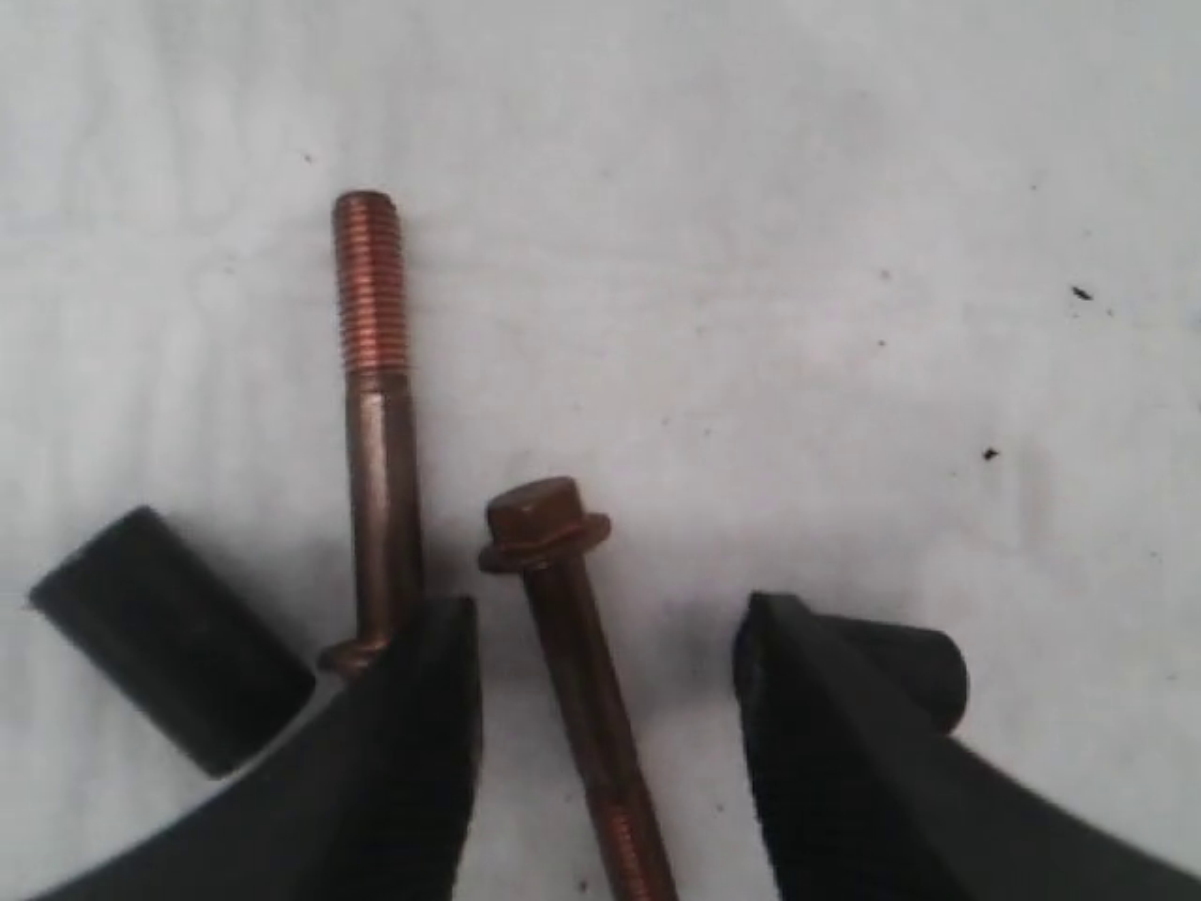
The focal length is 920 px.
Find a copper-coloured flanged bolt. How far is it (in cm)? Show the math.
Position in the image: (586, 733)
Edges: (533, 483), (599, 847)
Size in the image = sqrt((599 - 533)^2 + (847 - 483)^2) = 370 px
Physical size ≈ 5.7 cm
Depth = focal length * physical size / size in the image = 920 * 5.7 / 370 = 14.2 cm
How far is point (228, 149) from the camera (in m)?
0.13
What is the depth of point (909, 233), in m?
0.17
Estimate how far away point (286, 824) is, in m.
0.07
